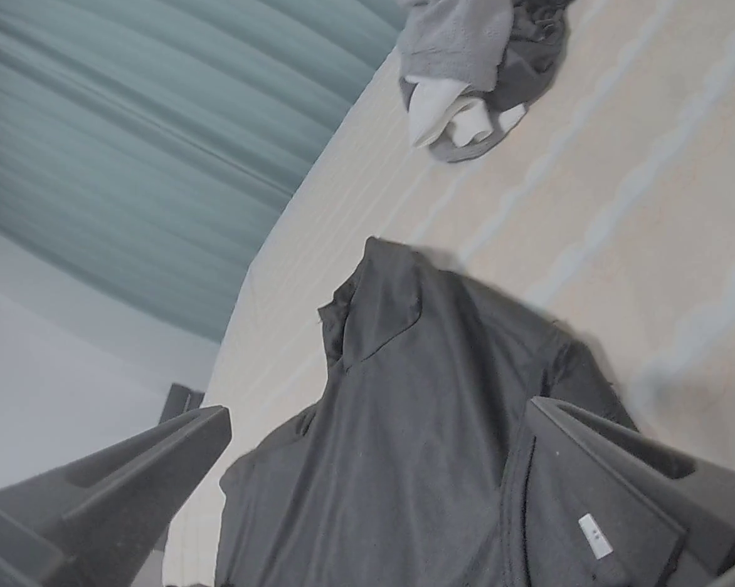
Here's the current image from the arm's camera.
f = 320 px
sensor-to-point 113,304 distance: 217.4 cm
farther from lens, point 349,15 or point 460,176: point 349,15
Distance (point 322,430, point 636,114): 35.7 cm
estimated depth of point 650,162: 13.1 cm
depth order point 636,114 vs point 322,430 - farther: point 322,430
point 431,264 camera depth: 24.4 cm
d(point 349,15, point 650,162): 150.0 cm
